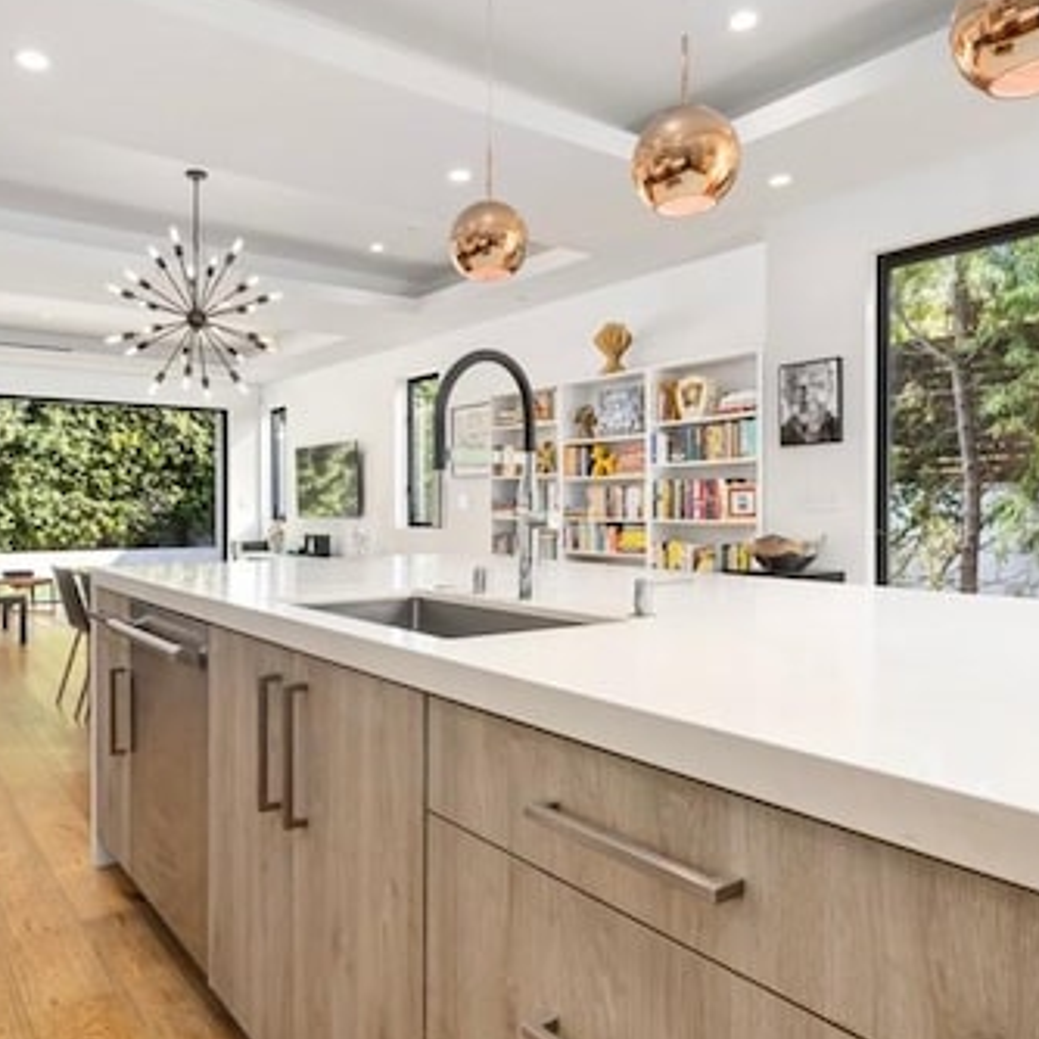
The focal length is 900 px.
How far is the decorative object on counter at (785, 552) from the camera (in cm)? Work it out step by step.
Edges: (751, 549), (817, 559)
Actual size: about 34.4 cm
Size in the image = sqrt((817 - 751)^2 + (559 - 549)^2) = 67 px
Distance from the camera = focal length * actual size / size in the image = 900 * 34.4 / 67 = 462.1 cm
